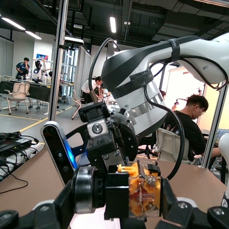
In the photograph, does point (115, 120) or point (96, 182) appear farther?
point (115, 120)

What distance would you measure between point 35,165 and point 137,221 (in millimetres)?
1015

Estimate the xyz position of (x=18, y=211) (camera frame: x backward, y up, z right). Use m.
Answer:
(-0.701, -0.356, -0.350)

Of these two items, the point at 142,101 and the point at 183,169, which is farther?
the point at 183,169

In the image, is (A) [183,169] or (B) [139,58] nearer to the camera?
(B) [139,58]

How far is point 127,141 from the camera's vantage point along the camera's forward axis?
0.268 meters

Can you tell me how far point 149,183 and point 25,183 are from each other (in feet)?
2.959

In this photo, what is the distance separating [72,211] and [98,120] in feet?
0.360

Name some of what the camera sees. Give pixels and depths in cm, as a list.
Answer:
- switch (143, 191): 13.0 cm

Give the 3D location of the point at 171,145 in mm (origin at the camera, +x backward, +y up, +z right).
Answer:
(-2010, -344, 642)

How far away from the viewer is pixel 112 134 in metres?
0.225

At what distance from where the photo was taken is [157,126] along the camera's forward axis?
412 millimetres

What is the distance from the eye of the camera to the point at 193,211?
103 mm

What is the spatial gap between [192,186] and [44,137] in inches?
42.04

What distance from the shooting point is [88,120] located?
23.1cm

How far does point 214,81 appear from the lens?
453 mm

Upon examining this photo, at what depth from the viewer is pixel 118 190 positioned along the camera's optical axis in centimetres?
12.9

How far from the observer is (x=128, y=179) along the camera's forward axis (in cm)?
13.2
